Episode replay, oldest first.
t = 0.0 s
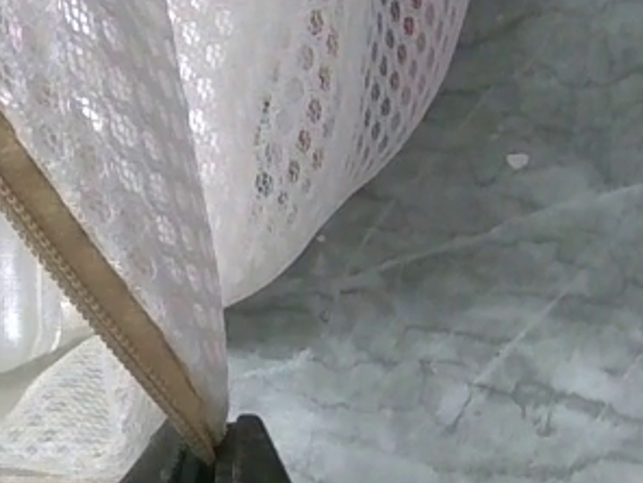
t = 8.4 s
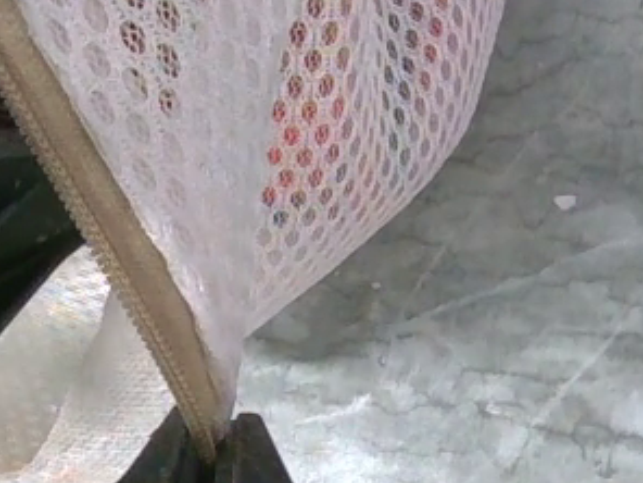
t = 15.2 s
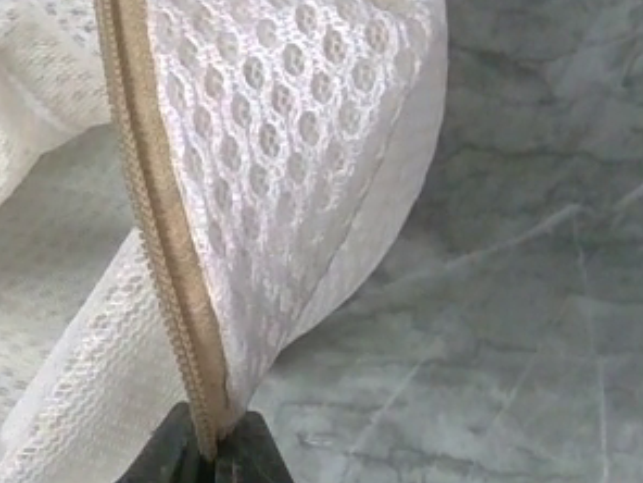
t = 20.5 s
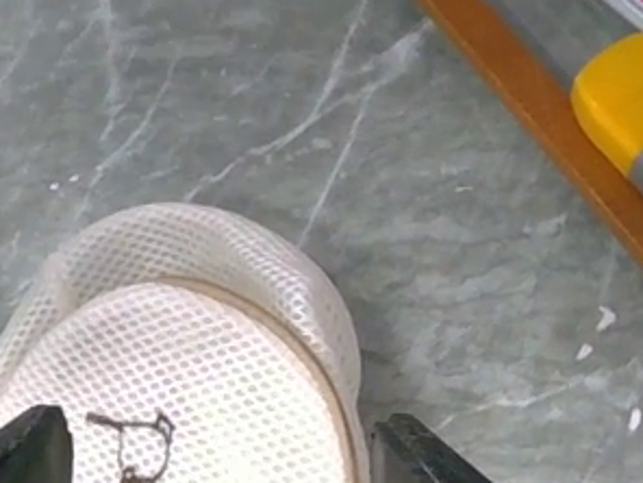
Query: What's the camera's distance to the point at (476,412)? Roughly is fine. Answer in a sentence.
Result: Along the camera's viewing axis, the point at (476,412) is 378 millimeters out.
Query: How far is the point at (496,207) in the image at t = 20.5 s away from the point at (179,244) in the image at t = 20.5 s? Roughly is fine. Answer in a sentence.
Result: From the point at (496,207) in the image at t = 20.5 s to the point at (179,244) in the image at t = 20.5 s it is 133 millimeters.
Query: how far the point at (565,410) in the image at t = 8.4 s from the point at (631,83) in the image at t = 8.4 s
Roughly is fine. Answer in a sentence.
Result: The Euclidean distance from the point at (565,410) in the image at t = 8.4 s to the point at (631,83) in the image at t = 8.4 s measures 73 millimeters.
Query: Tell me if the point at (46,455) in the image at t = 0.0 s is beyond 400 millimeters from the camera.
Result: no
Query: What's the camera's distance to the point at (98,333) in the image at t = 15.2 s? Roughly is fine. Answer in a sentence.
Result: From the lens, the point at (98,333) in the image at t = 15.2 s is about 160 millimeters away.
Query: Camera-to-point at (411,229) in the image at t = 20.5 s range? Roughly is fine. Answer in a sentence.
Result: From the lens, the point at (411,229) in the image at t = 20.5 s is about 407 millimeters away.
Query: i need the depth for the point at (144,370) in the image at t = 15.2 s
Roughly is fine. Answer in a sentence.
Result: The depth of the point at (144,370) in the image at t = 15.2 s is 159 millimeters.
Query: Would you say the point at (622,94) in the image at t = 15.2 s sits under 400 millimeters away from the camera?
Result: yes
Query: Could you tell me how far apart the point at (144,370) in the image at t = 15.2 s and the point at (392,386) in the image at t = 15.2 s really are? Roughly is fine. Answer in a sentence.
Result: The distance of the point at (144,370) in the image at t = 15.2 s from the point at (392,386) in the image at t = 15.2 s is about 78 millimeters.
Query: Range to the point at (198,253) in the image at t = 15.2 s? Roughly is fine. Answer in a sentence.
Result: The depth of the point at (198,253) in the image at t = 15.2 s is 117 millimeters.
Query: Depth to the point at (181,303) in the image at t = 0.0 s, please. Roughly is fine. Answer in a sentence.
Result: The photo places the point at (181,303) in the image at t = 0.0 s at a depth of 108 millimeters.
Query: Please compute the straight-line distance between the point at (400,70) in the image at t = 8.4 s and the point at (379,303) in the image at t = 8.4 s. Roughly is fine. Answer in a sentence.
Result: A string stretched from the point at (400,70) in the image at t = 8.4 s to the point at (379,303) in the image at t = 8.4 s would measure 72 millimeters.
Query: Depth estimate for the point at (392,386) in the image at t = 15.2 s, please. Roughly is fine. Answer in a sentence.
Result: Along the camera's viewing axis, the point at (392,386) in the image at t = 15.2 s is 221 millimeters out.
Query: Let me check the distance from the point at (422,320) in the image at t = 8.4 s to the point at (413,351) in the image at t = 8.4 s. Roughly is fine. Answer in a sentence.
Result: The actual distance between the point at (422,320) in the image at t = 8.4 s and the point at (413,351) in the image at t = 8.4 s is close to 8 millimeters.
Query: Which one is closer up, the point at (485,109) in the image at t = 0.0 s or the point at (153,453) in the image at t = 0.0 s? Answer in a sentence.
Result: In the comparison between the point at (485,109) in the image at t = 0.0 s and the point at (153,453) in the image at t = 0.0 s, the closer to the camera is the point at (153,453) in the image at t = 0.0 s.
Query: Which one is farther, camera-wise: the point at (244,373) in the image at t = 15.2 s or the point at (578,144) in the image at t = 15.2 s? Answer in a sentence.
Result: Between the point at (244,373) in the image at t = 15.2 s and the point at (578,144) in the image at t = 15.2 s, the greater distance from the camera belongs to the point at (578,144) in the image at t = 15.2 s.
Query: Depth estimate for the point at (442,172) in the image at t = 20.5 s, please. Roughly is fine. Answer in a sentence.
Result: The scene depth at the point at (442,172) in the image at t = 20.5 s is 411 millimeters.
